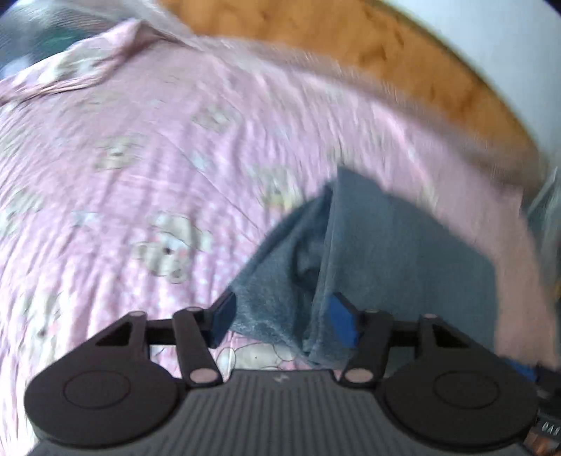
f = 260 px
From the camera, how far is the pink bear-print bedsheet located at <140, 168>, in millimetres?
205 mm.

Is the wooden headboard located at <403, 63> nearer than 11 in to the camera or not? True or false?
False.

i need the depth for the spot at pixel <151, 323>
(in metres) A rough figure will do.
0.09 m.

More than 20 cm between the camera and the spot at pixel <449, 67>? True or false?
True.

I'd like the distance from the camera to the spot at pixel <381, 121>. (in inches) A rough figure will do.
17 in.

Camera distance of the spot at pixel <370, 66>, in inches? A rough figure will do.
18 in.

